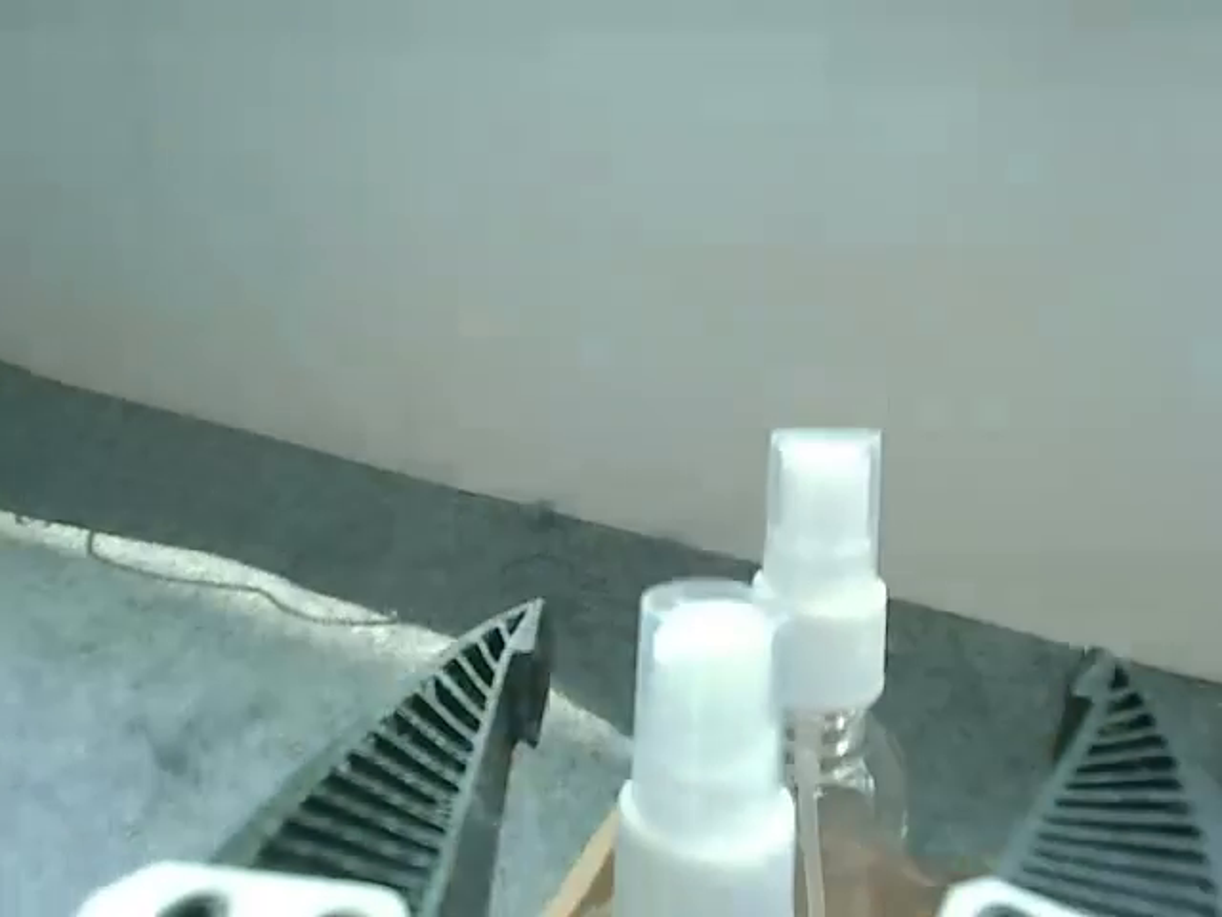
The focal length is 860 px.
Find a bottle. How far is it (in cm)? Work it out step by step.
Pixel: (707, 839)
Edges: (634, 747), (781, 747)
Span in pixels = 781 − 634 = 147 px
Real span ≈ 1.8 cm
Depth = focal length × real span ÷ span in pixels = 860 × 1.8 ÷ 147 = 10.5 cm
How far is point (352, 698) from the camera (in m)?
0.29
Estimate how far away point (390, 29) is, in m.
0.33
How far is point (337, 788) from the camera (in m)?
0.09
